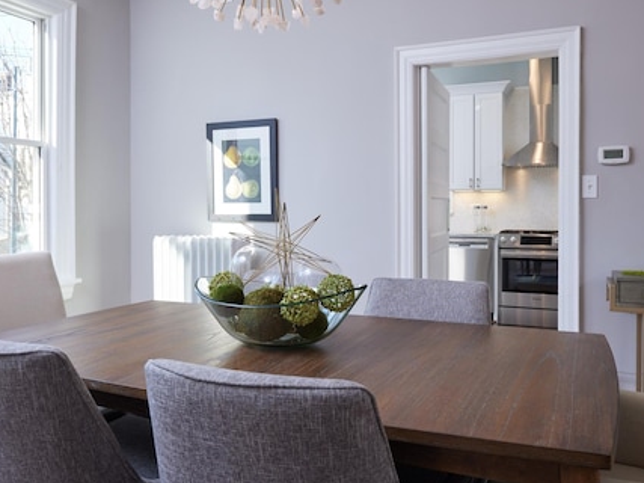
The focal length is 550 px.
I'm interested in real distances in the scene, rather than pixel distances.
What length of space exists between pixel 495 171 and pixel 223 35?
276cm

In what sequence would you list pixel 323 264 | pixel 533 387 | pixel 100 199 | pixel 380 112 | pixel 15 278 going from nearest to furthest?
pixel 533 387 < pixel 323 264 < pixel 15 278 < pixel 380 112 < pixel 100 199

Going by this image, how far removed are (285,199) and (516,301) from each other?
2228mm

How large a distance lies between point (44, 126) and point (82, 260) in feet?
2.95

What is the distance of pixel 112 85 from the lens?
3.91 metres

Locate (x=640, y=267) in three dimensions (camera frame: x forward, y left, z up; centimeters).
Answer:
(270, -162, -13)

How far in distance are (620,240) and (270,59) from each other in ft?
7.68

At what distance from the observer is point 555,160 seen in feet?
15.8

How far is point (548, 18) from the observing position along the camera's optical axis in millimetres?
2789

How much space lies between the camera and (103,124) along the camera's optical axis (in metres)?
3.86

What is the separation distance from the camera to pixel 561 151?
280cm

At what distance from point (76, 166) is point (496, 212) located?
3742 millimetres

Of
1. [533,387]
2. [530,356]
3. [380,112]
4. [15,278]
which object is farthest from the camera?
[380,112]

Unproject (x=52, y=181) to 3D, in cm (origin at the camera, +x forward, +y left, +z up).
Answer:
(356, 171, 38)

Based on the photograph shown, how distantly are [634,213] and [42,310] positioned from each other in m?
2.75

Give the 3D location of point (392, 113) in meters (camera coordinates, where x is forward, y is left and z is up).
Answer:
(3.17, -0.42, 0.75)

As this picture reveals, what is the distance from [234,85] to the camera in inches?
144

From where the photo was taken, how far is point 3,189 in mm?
3342

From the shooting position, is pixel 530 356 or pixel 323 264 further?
pixel 323 264

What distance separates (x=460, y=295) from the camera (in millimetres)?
1915

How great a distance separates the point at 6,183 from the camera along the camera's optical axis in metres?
3.35

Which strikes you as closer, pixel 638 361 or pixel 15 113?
pixel 638 361
